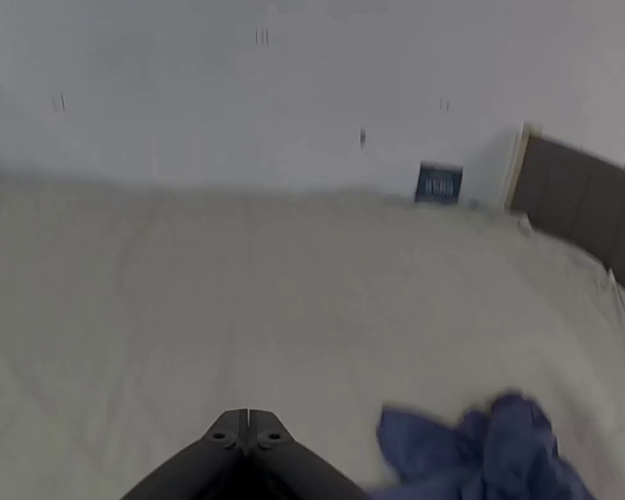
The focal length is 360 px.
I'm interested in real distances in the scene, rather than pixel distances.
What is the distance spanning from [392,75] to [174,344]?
1.00 meters

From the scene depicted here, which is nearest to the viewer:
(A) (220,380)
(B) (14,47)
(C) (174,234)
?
(A) (220,380)

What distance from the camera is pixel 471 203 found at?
3.998 feet

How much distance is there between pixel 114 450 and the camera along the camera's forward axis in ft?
0.86

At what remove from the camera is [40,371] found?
12.19 inches

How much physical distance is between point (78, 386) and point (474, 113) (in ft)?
4.28

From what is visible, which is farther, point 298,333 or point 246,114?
point 246,114

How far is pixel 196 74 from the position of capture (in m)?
0.93

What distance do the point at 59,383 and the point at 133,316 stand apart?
0.14 meters

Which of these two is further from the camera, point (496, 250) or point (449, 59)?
point (449, 59)

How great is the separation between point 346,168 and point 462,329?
0.73 metres

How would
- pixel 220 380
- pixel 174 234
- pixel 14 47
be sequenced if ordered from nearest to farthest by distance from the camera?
pixel 220 380, pixel 174 234, pixel 14 47

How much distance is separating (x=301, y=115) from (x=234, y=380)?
0.87 meters

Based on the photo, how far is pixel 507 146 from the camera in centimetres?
118.7

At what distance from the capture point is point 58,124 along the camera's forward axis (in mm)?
898

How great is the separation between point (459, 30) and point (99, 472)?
4.469 feet

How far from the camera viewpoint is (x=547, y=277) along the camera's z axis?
0.72 meters

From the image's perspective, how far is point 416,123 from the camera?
110.7cm

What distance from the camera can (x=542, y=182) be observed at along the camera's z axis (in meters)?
1.01

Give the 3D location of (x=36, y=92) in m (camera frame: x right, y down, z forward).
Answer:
(-0.851, -0.521, 0.834)

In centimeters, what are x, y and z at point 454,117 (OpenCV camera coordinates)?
(48.9, -44.1, 111.4)

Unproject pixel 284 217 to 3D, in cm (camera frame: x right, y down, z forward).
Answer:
(-6.4, -7.6, 82.9)

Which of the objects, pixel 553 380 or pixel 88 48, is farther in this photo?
pixel 88 48
